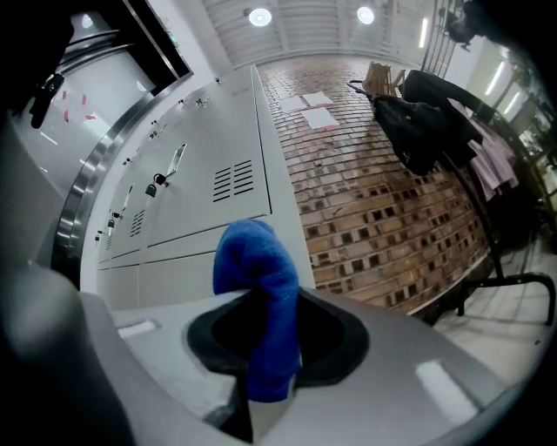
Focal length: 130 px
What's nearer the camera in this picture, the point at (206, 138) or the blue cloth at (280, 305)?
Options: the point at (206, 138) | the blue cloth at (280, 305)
the blue cloth at (280, 305)
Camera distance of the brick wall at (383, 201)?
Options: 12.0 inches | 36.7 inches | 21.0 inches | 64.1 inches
21.0 inches
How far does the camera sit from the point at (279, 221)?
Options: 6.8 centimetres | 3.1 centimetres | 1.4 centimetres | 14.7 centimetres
14.7 centimetres
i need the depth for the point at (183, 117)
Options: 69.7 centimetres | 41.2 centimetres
41.2 centimetres
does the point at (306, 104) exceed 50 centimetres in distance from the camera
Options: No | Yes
Yes
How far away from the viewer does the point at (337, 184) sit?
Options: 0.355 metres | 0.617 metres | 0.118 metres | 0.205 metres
0.617 metres
